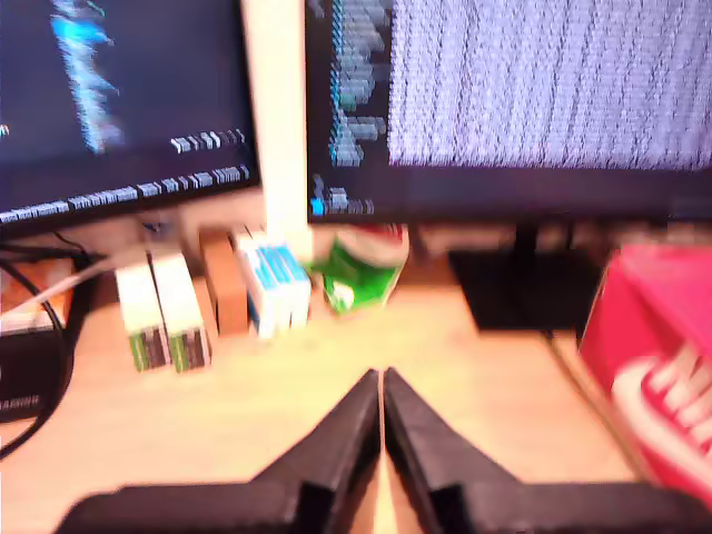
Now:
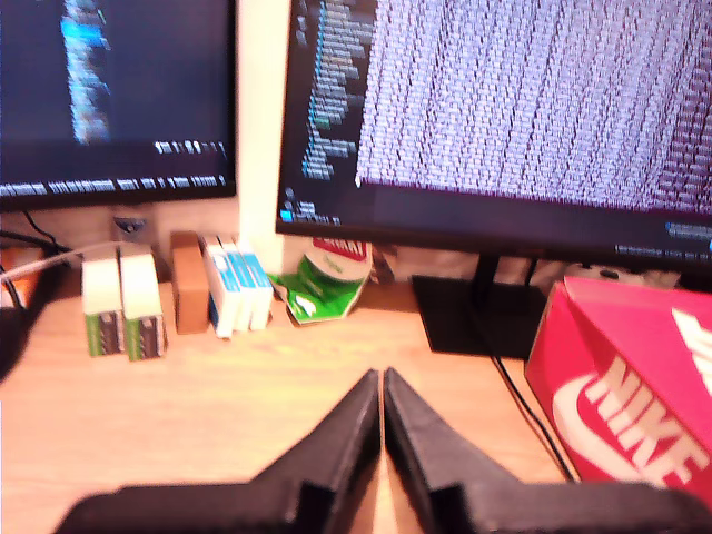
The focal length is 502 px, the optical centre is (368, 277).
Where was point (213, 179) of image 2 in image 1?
[236, 172]
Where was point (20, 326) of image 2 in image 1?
[64, 347]
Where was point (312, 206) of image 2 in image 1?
[342, 191]
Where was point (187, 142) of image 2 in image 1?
[204, 136]
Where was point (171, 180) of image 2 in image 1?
[193, 178]
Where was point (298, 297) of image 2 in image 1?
[336, 284]
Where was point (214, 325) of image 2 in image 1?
[255, 324]
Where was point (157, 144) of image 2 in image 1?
[174, 141]
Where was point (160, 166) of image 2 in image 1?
[180, 165]
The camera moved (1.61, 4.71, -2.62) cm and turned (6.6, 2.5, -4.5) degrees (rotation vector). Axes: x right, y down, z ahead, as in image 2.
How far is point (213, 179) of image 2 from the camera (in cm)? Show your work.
Match in image 1: (236, 172)
Lens distortion: small
Without the rotation = (236, 172) rotated by (-6.6, -2.5, 4.5) degrees = (221, 219)
Disparity in y = 219 − 179 = 40 px
Pixels from centre = 219 − 277 = -58 px
Depth = (focal length × move down − pixels from centre × move ahead) / disparity = (502 × 4.71 − (-58) × (-2.62)) / 40 = (2364.42 − 151.96) / 40 = 2212.46 / 40 = 55.3 cm
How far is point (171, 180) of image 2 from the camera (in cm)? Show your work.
Match in image 1: (193, 178)
Lens distortion: small
Without the rotation = (193, 178) rotated by (-6.6, -2.5, 4.5) degrees = (177, 222)
Disparity in y = 222 − 180 = 42 px
Pixels from centre = 222 − 277 = -55 px
Depth = (focal length × move down − pixels from centre × move ahead) / disparity = (502 × 4.71 − (-55) × (-2.62)) / 42 = (2364.42 − 144.1) / 42 = 2220.32 / 42 = 52.9 cm
